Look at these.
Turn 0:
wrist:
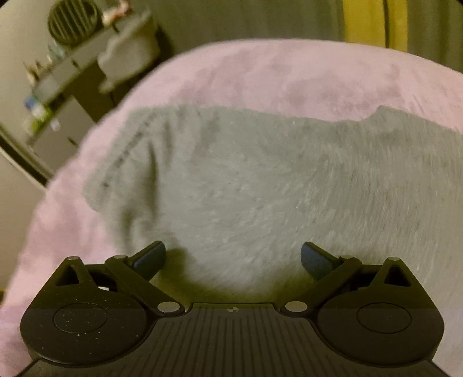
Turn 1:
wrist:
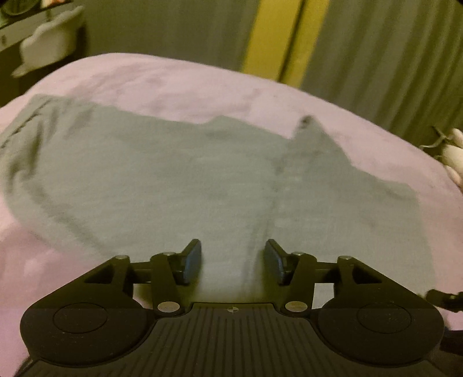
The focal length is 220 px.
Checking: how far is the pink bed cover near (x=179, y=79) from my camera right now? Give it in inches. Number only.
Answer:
16.9
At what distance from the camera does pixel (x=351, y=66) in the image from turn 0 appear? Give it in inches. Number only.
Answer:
11.0
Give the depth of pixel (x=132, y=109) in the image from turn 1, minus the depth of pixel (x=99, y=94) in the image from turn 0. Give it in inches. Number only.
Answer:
-32.0
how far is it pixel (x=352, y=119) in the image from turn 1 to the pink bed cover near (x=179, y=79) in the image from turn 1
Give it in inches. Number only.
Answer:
18.2
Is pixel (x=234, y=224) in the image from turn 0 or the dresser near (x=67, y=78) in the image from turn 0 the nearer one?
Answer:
pixel (x=234, y=224) in the image from turn 0
